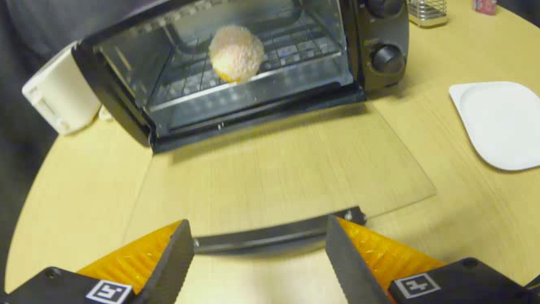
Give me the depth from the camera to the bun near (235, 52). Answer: roughly 23.6 cm
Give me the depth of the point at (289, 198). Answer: roughly 24.5 cm
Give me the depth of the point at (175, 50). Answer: roughly 39.7 cm
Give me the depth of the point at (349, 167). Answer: roughly 24.9 cm
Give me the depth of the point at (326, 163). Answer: roughly 26.0 cm
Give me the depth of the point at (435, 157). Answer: roughly 22.8 cm
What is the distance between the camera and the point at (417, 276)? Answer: roughly 7.4 cm
